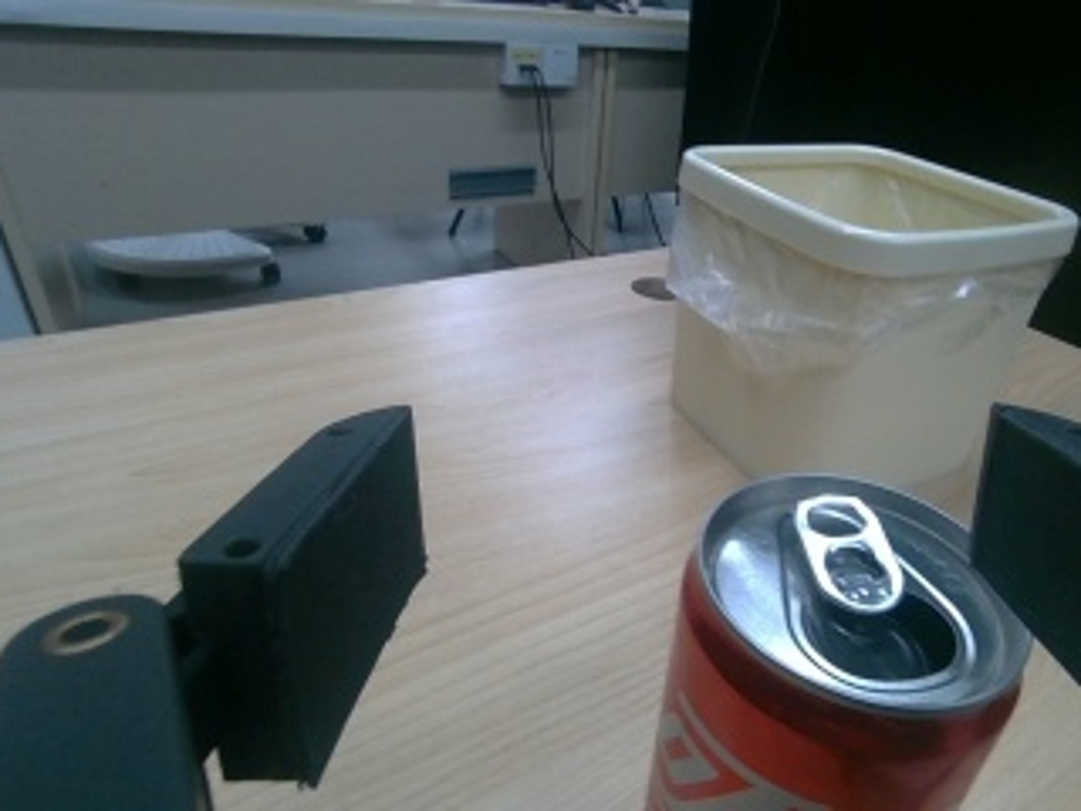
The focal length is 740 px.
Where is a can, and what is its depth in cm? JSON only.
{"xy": [852, 647], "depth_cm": 12.2}
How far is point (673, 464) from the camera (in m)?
0.404
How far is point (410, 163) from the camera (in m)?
1.562
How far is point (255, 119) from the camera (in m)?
1.371
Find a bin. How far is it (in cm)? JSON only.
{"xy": [863, 268], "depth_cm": 30.2}
